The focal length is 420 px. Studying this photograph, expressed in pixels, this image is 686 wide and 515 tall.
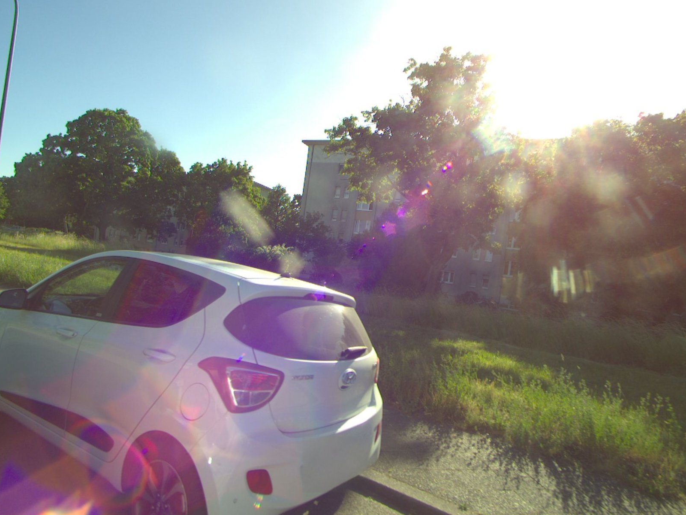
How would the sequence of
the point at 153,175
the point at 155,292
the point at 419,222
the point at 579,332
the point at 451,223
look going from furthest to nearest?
the point at 153,175 → the point at 419,222 → the point at 451,223 → the point at 579,332 → the point at 155,292

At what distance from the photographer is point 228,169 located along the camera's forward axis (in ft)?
175

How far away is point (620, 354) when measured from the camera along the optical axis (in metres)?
10.8

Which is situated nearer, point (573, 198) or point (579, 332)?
point (579, 332)

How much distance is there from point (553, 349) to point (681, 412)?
5488 millimetres

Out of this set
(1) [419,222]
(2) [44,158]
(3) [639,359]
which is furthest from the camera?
(2) [44,158]

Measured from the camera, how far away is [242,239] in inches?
2280

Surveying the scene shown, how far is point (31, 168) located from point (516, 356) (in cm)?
5505

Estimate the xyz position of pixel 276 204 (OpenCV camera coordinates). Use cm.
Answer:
(-1084, -829, 6951)

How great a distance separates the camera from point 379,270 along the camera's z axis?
31.6 meters

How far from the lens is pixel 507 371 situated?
7578mm

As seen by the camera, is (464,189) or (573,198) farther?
(573,198)

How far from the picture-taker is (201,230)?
56080 millimetres

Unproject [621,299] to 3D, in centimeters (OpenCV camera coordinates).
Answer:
(1381, 203, 2102)

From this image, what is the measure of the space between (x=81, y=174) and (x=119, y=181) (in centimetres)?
375

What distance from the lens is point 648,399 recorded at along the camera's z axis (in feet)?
22.0

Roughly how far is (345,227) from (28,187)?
121 feet

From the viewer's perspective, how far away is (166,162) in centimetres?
5598

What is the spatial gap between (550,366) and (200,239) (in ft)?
195

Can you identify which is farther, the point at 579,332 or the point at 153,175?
the point at 153,175

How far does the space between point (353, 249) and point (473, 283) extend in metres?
16.4

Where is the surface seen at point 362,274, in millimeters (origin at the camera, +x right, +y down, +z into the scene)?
(1486, 1268, 31706)

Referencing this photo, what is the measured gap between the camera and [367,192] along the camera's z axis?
71.5 feet
